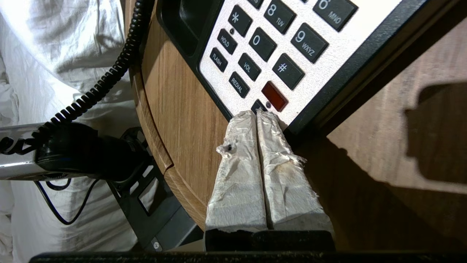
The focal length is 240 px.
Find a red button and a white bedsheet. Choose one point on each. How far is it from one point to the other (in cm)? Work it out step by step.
Red button: pixel (276, 98), depth ≈ 11.6 cm
White bedsheet: pixel (62, 37), depth ≈ 39.0 cm
Gap in the image plane ≈ 33.8 cm
Depth gap = 39.0 - 11.6 = 27.4 cm
Straight-line distance = sqrt(gap in the image plane^2 + depth gap^2) = sqrt(33.8^2 + 27.4^2) = 43.5 cm
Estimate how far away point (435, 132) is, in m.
0.10
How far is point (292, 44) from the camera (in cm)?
10.4
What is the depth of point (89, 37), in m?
0.39
